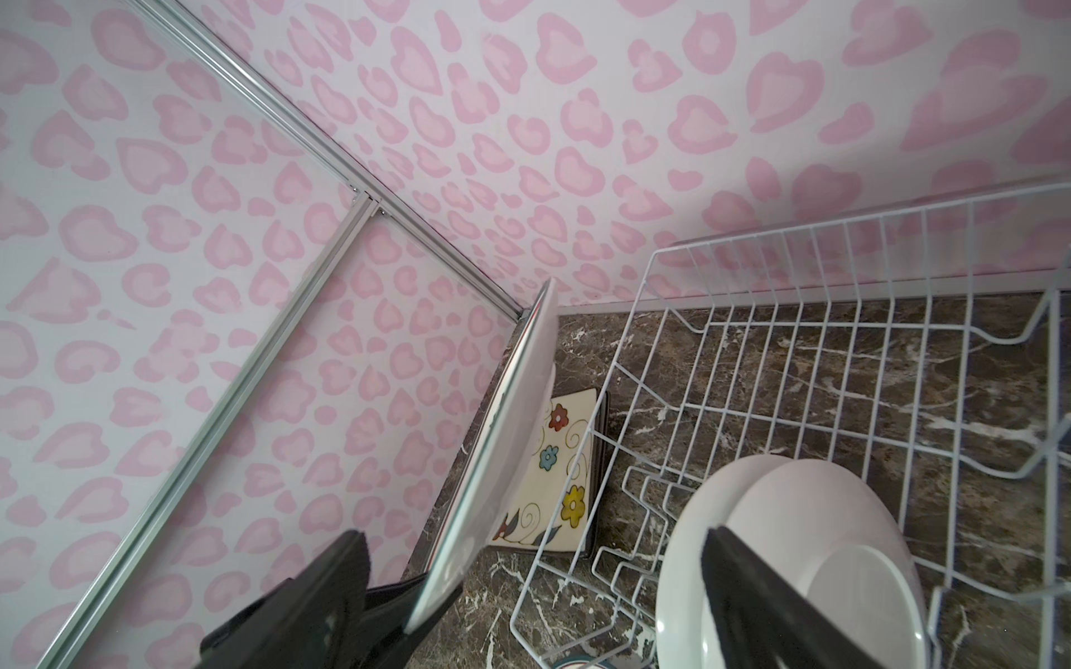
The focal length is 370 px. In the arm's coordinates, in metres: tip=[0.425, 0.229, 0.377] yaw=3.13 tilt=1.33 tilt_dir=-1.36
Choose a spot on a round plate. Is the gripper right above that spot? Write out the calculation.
Round plate: pixel (682, 597)
Spot straight below the gripper: below the picture
Offset right in the picture ≈ -0.043 m
Offset up in the picture ≈ 0.025 m
Picture right, in the arm's axes = (cos(yaw), sin(yaw)) = (cos(3.13), sin(3.13)) = (-1.000, 0.012)
Picture up, in the arm's axes = (-sin(yaw), cos(yaw)) = (-0.012, -1.000)
Move = offset right × picture right + offset up × picture up = -0.043 × (-1.000, 0.012) + 0.025 × (-0.012, -1.000) = (0.043, -0.026) m
Target = tip + move = (0.425, 0.229) + (0.043, -0.026) = (0.468, 0.203) m
Distance to move = √(0.043² + (-0.026)²) = 0.050 m
Lined up (within 0.02 m)? 0.050 ≥ 0.02, so no
